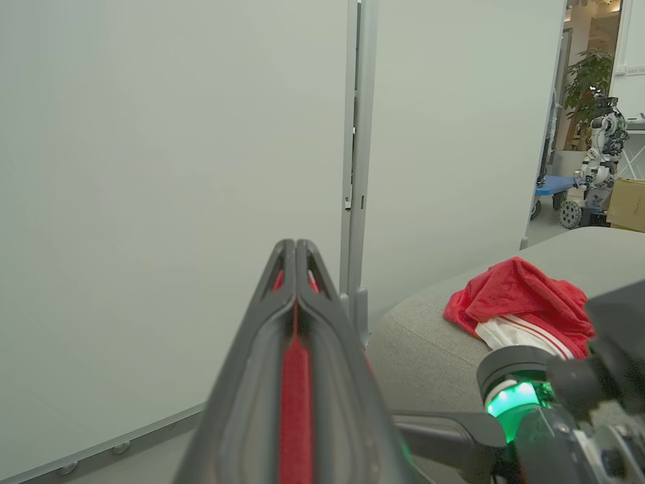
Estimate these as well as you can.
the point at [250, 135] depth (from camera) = 63.5 cm.
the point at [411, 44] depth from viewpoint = 82.9 cm.
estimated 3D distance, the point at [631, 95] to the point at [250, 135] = 389.6 cm.
